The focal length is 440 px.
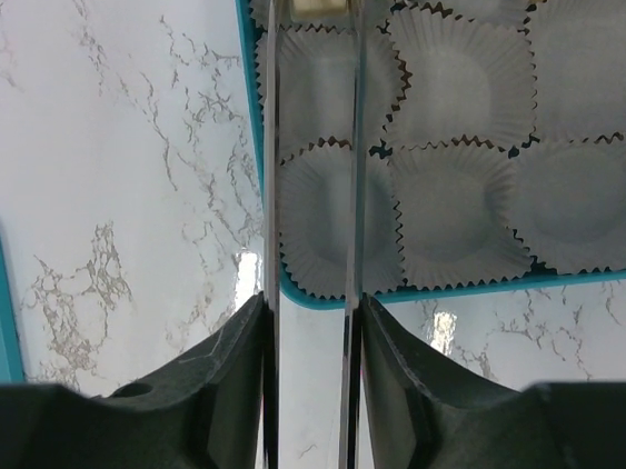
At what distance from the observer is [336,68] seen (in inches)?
9.08

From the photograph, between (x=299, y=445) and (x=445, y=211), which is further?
(x=299, y=445)

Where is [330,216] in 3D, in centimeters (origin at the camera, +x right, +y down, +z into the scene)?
(1.0, -1.0, 23.7)

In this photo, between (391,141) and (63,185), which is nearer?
(391,141)

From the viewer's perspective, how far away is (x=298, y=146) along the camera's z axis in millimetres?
209

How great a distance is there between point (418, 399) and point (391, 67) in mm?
172

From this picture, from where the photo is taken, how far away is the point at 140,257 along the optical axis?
0.258 metres

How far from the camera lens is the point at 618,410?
33 millimetres

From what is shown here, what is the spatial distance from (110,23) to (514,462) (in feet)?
0.956

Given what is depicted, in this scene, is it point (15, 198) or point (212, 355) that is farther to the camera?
point (15, 198)

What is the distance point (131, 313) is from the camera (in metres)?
0.260

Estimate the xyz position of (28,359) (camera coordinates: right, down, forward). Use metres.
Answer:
(-0.180, 0.079, 0.272)

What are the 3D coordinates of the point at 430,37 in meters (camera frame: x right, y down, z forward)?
(0.056, -0.094, 0.209)

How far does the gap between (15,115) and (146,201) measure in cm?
10.0

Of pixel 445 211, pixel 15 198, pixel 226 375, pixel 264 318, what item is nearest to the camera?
pixel 226 375

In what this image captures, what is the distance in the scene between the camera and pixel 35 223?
26.7 centimetres

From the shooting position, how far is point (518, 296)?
0.226 m

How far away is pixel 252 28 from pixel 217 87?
49 mm

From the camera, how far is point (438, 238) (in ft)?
0.745

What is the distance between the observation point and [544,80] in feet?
0.720

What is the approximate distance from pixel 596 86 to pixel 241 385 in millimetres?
226

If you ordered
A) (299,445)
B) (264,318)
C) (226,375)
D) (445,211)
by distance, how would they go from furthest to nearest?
(299,445) → (445,211) → (264,318) → (226,375)

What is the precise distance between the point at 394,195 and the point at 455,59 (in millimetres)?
77
